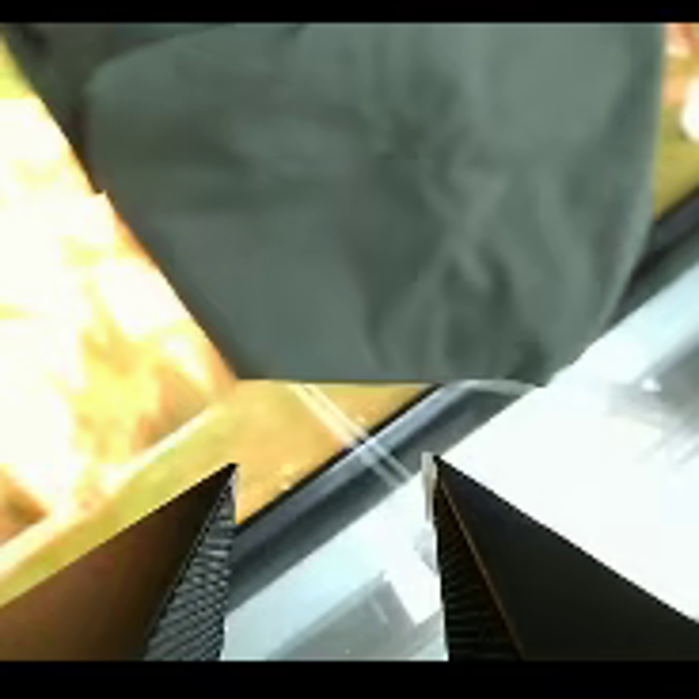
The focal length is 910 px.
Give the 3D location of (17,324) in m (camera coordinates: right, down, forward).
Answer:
(-0.150, -0.011, 0.410)

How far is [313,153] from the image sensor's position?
1.413 ft

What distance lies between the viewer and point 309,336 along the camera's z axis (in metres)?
0.454

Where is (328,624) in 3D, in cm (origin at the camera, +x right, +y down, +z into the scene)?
(-1.2, 15.2, 50.2)

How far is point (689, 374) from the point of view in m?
0.543

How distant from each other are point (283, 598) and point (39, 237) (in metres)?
0.227

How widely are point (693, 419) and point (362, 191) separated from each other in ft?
0.838

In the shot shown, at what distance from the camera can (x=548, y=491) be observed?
529 mm

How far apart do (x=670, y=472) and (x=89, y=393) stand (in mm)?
344

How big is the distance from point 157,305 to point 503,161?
7.45 inches

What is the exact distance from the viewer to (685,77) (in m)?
0.505

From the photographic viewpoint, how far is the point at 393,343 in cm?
47.3

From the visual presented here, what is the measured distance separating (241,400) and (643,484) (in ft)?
0.835

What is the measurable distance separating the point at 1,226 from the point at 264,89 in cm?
13.2

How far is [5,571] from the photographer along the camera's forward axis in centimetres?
43.7

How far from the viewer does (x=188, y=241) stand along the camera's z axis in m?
0.419

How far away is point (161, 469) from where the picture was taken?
1.480 ft

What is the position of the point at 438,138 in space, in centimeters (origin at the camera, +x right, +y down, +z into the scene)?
(4.4, -10.4, 45.2)
